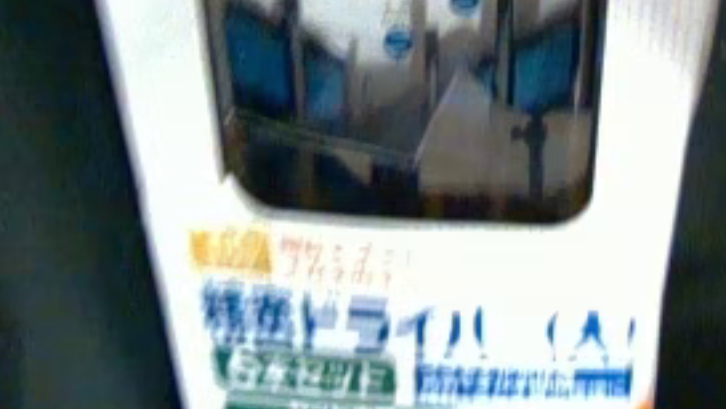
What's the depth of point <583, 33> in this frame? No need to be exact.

10 cm

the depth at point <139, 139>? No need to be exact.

12 cm

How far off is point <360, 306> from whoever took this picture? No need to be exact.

13 cm

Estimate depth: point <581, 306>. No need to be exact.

12 cm

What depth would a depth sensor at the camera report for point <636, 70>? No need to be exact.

10 cm

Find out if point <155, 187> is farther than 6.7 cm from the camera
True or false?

True

